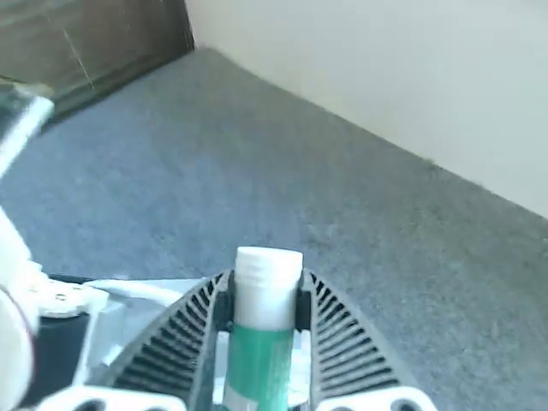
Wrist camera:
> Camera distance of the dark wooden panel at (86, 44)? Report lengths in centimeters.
about 57.8 centimeters
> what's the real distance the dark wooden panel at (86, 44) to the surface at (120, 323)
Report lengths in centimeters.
about 53.7 centimeters
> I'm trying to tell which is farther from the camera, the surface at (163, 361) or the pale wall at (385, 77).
the pale wall at (385, 77)
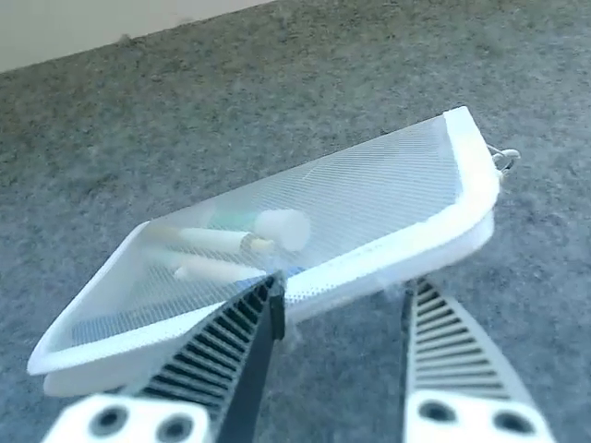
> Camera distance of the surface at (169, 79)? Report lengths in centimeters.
about 44.3 centimeters
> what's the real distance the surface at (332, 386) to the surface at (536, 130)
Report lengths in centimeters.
about 26.7 centimeters
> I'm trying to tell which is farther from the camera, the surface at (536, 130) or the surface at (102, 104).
the surface at (102, 104)
